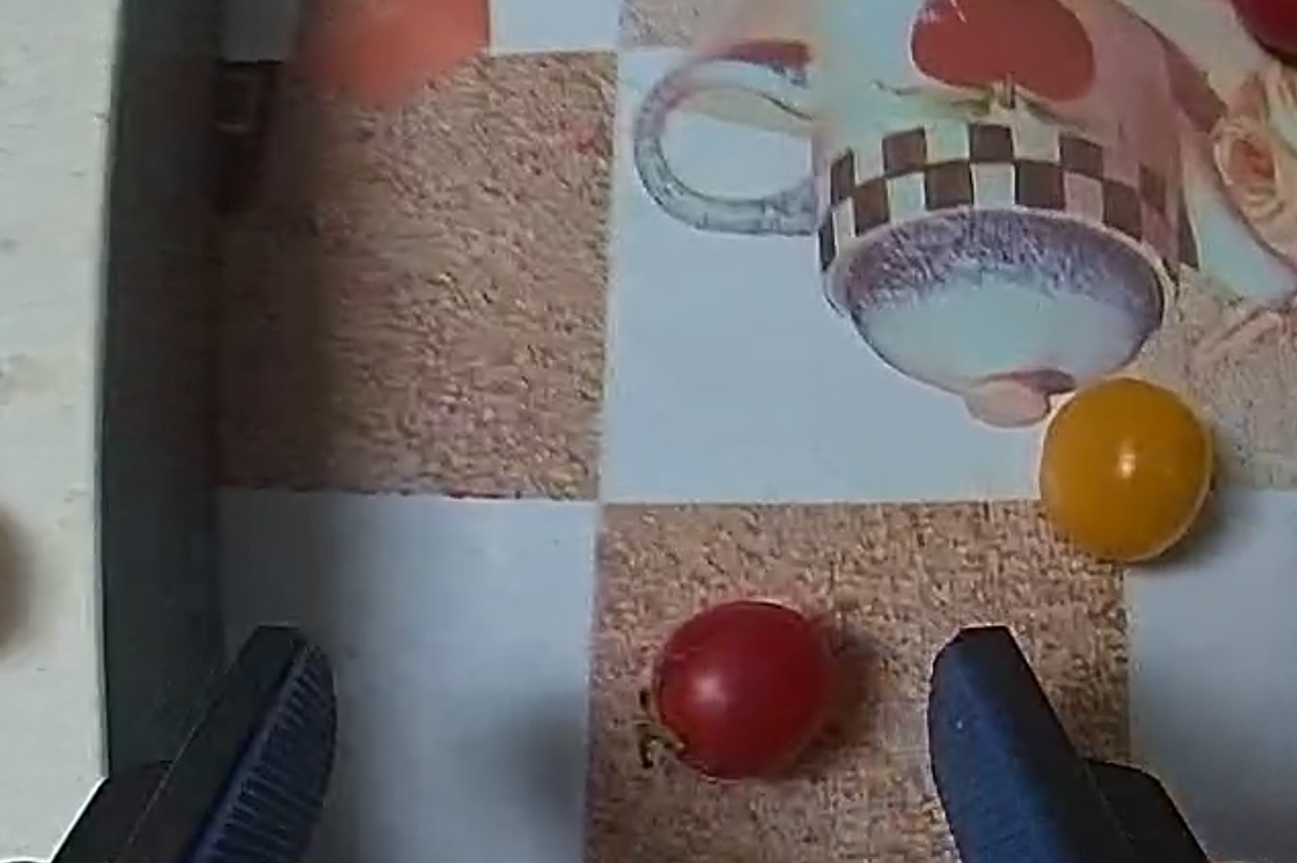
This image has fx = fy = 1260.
Question: If the items were numbered upward starting from the bottom of the picture, which of the red cherry tomato located at (747, 667) or the orange-yellow tomato located at (1124, 457) gets the smaller number?
Answer: the red cherry tomato

Question: Shove the red cherry tomato located at (747, 667) toward the orange-yellow tomato located at (1124, 457): does it go right or left in this picture?
Answer: right

Question: Which object has less sideways clearance from the picture's left border, the orange-yellow tomato located at (1124, 457) or the red cherry tomato located at (747, 667)?
Answer: the red cherry tomato

